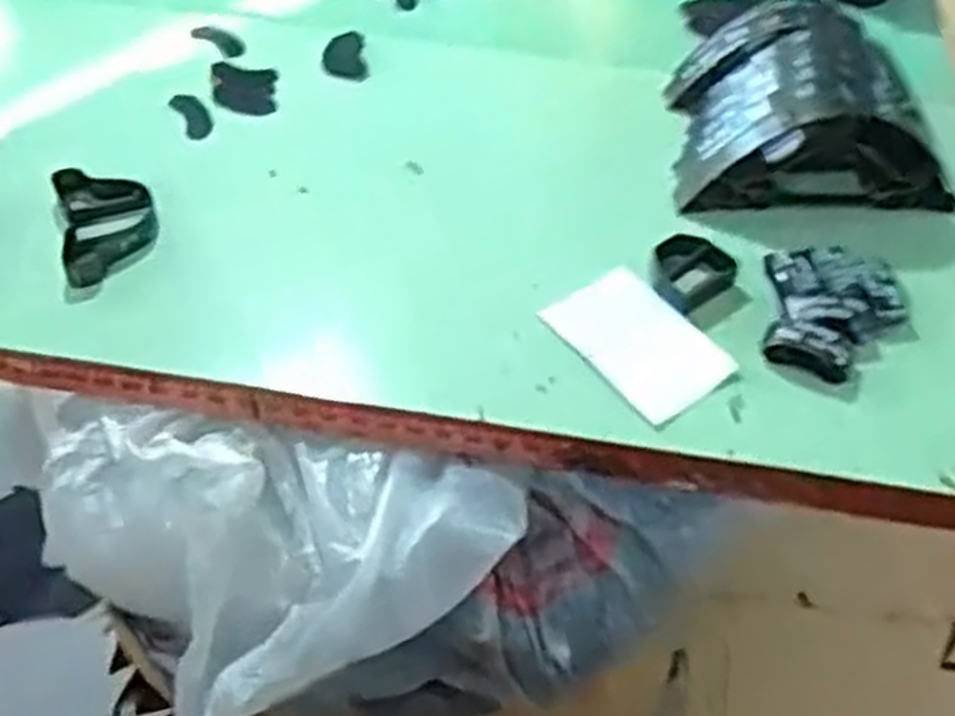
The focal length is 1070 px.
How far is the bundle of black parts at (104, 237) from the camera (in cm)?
102.2
